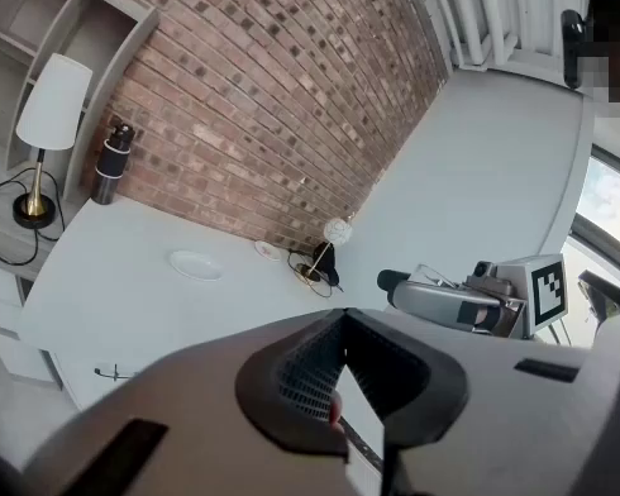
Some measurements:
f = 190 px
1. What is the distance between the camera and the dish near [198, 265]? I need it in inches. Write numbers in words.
twenty-four inches
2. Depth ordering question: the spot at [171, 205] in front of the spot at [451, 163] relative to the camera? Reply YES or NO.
YES
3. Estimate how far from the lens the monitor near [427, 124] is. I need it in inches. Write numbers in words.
monitor not visible
